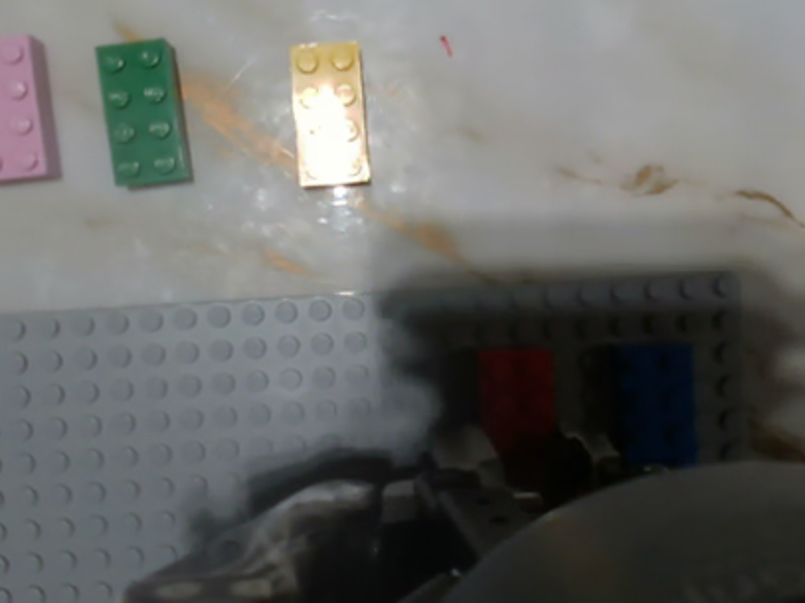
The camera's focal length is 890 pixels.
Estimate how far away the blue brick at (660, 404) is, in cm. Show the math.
True size ≈ 1.7 cm
Endpoints: (618, 407), (695, 403)
Size in the image = √((695 - 618)² + (407 - 403)²) = 77 px
Distance from the camera = focal length · true size / size in the image = 890 · 1.7 / 77 = 19.6 cm
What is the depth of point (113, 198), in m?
0.21
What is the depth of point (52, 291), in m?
0.21
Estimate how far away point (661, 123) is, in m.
0.21
